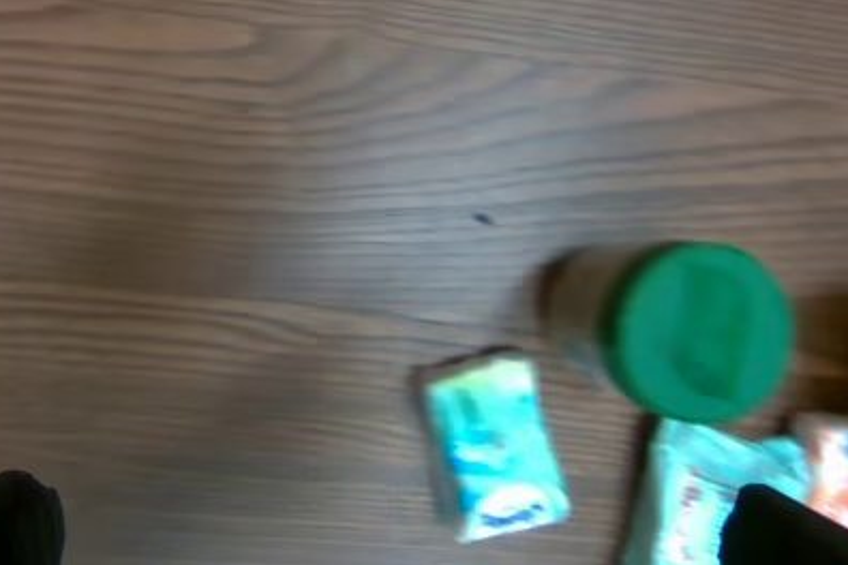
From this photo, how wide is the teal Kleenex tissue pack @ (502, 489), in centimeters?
4.7 cm
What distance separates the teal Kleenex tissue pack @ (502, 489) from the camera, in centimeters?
The teal Kleenex tissue pack @ (502, 489) sits about 29.2 cm away.
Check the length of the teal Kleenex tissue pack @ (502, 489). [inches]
My estimate is 2.9 in.
